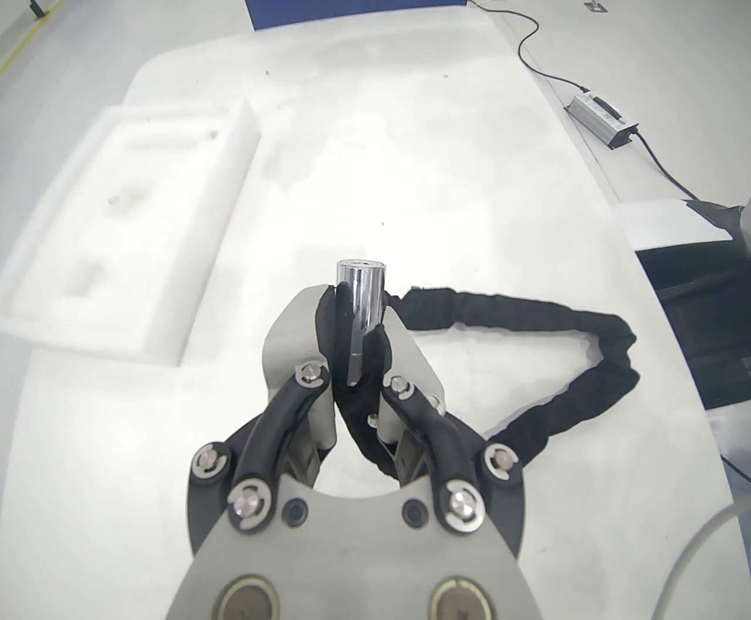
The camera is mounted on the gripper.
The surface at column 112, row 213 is 30mm above the work surface.
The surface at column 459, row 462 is 150mm above the work surface.
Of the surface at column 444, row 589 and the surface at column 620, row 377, the surface at column 444, row 589 is higher.
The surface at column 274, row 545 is 162mm above the work surface.
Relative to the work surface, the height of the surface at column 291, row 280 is 0mm.
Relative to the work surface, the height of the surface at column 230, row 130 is 35mm.
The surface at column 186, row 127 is 31mm above the work surface.
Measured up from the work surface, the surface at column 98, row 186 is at 32mm.
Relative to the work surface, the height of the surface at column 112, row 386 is 0mm.
